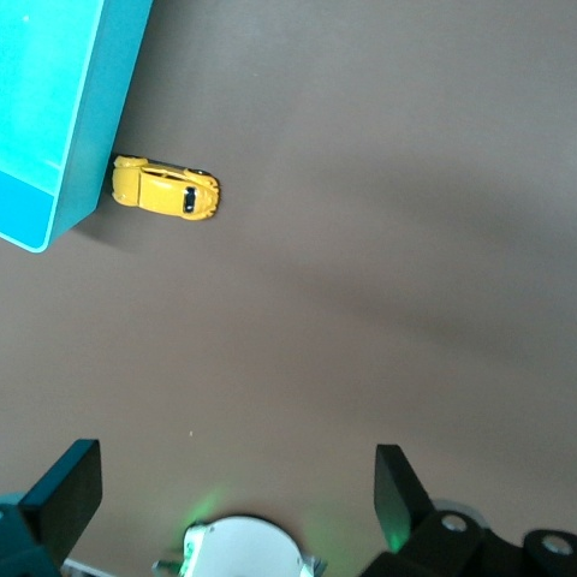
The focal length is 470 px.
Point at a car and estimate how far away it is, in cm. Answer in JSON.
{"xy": [166, 189], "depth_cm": 43.4}
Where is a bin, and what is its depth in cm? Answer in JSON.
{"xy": [102, 113], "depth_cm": 40.2}
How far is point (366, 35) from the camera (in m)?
0.39
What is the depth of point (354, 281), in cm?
47.5
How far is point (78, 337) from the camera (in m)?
0.56
